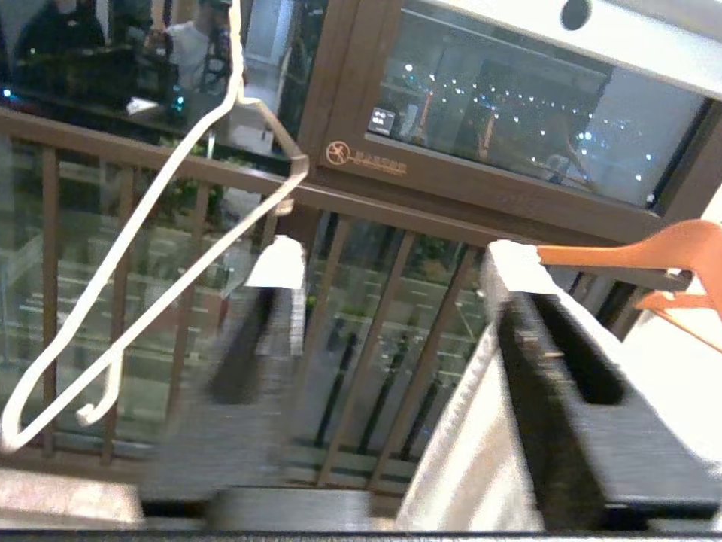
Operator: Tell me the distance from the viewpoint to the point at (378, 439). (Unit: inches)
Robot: 47.7 in from the camera.
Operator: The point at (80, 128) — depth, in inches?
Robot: Approximately 30.5 in.
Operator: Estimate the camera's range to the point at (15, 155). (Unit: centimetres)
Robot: I'd estimate 81.3 cm.
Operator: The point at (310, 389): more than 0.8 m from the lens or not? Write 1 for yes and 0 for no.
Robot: 1
